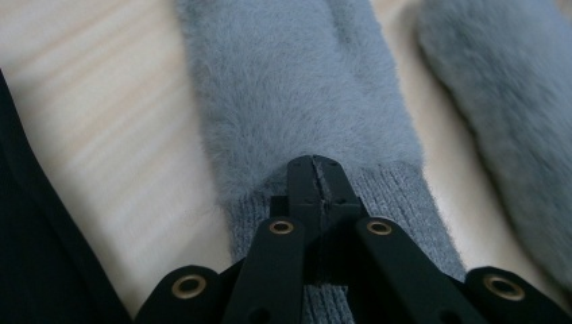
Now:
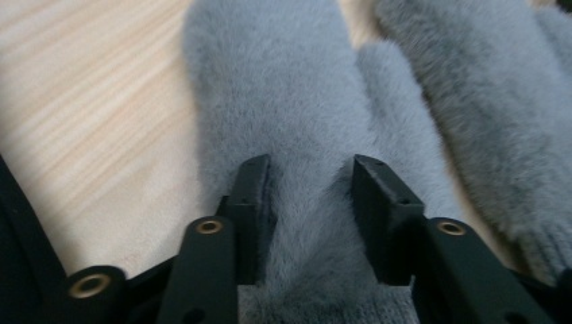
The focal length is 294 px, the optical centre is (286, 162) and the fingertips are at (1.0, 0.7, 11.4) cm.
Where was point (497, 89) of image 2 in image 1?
[558, 139]
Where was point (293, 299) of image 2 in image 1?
out of view
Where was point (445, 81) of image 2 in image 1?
[501, 124]
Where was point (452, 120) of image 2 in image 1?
[504, 161]
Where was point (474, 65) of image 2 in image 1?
[533, 112]
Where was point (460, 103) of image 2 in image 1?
[517, 148]
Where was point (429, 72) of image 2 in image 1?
[483, 112]
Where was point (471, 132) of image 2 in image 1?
[526, 178]
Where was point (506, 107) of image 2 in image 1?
[568, 158]
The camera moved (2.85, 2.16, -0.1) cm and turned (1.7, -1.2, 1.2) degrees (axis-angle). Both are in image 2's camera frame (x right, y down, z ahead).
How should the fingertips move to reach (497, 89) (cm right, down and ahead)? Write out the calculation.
In image 1: (558, 139)
Lens distortion: small
Corrected for the turn = (558, 139) rotated by (-1.7, 1.2, -1.2) degrees = (569, 142)
Shift in x = 569 - 497 = 72 px
Pixels from centre = 569 - 286 = 283 px
Depth = (focal length * move right - pixels from centre * move ahead) / shift = (294 * 2.85 - 283 * (-0.1)) / 72 = (837.9 - (-28.3)) / 72 = 866.2 / 72 = 12.0 cm
Right of the camera = (x - centre x) * depth / focal length = (497 - 286) * 12.0 / 294 = 8.6 cm
Down from the camera = (y - centre y) * depth / focal length = (89 - 162) * 12.0 / 294 = -3.0 cm
From the fingertips = (right, down, depth) - fingertips = (8.6, -3.0, 12.0) - (1.0, 0.7, 11.4) = (7.6, -3.7, 0.6) cm
Would the fingertips close on that exact spot? no
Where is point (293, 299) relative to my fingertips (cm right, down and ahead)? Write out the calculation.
In image 1: out of view, so can't triangulate
Depth: about 9.0 cm
Right of the camera = (x - centre x) * depth / focal length = (293 - 286) * 9.0 / 294 = 0.2 cm
Down from the camera = (y - centre y) * depth / focal length = (299 - 162) * 9.0 / 294 = 4.2 cm
From the fingertips = (right, down, depth) - fingertips = (0.2, 4.2, 9.0) - (1.0, 0.7, 11.4) = (-0.8, 3.5, -2.4) cm
Would the fingertips close on that exact spot? no
